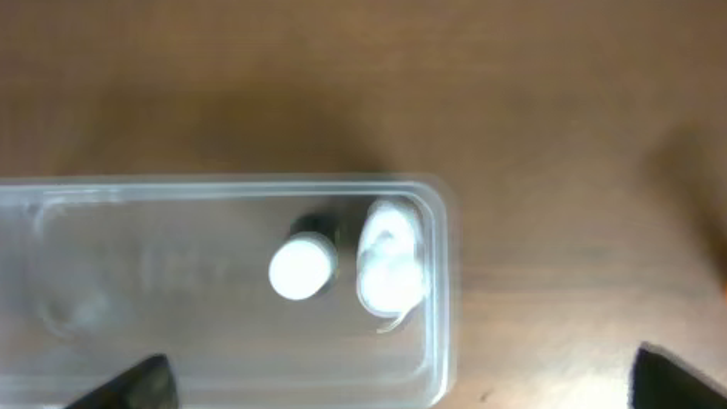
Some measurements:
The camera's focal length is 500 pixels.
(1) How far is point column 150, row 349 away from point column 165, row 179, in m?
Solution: around 0.134 m
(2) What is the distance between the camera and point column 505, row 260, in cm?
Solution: around 37.9 cm
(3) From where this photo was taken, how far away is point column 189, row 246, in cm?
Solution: around 38.8 cm
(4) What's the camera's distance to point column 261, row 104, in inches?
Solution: around 14.9 in
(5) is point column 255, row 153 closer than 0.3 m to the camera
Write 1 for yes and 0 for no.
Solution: 0
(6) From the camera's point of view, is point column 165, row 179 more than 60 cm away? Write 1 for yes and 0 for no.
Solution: 0
